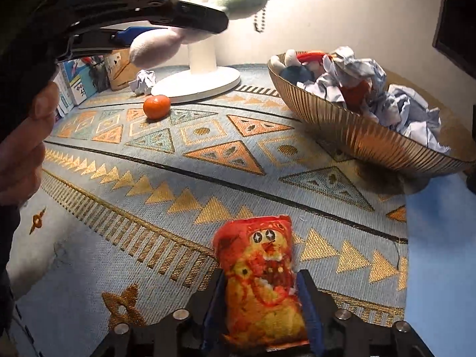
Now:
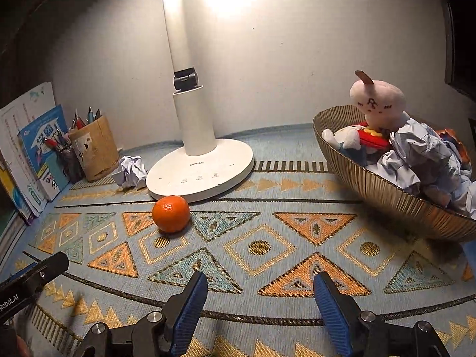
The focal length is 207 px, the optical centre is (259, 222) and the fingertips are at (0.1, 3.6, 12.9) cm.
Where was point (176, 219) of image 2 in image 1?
[158, 110]
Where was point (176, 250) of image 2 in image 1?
[150, 128]
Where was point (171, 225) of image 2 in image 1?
[153, 113]
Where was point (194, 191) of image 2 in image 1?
[178, 95]
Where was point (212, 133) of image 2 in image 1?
[214, 61]
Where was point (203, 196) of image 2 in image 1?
[185, 99]
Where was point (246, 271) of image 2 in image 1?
[183, 142]
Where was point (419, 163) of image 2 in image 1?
[353, 86]
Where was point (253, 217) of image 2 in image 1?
[211, 115]
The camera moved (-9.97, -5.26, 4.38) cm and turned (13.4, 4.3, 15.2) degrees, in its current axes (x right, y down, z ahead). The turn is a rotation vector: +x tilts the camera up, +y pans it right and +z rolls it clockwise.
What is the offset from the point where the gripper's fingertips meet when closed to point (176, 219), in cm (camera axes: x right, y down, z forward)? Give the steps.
Match in image 1: (158, 110)
Lens distortion: too large to triangulate
Estimated depth ≈ 18.7 cm
Right of the camera ≈ -7.9 cm
Down from the camera ≈ -0.3 cm
From the fingertips = (right, down, depth) − fingertips = (-7.9, -0.3, 18.7) − (0.1, 3.6, 12.9) = (-8.0, -3.9, 5.8) cm
Between the fingers? no
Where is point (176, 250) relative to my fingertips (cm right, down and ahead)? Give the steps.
Match in image 1: (150, 128)
Lens distortion: too large to triangulate
Estimated depth ≈ 18.5 cm
Right of the camera ≈ -7.9 cm
Down from the camera ≈ 2.6 cm
From the fingertips = (right, down, depth) − fingertips = (-7.9, 2.6, 18.5) − (0.1, 3.6, 12.9) = (-8.0, -1.0, 5.6) cm
Between the fingers? no
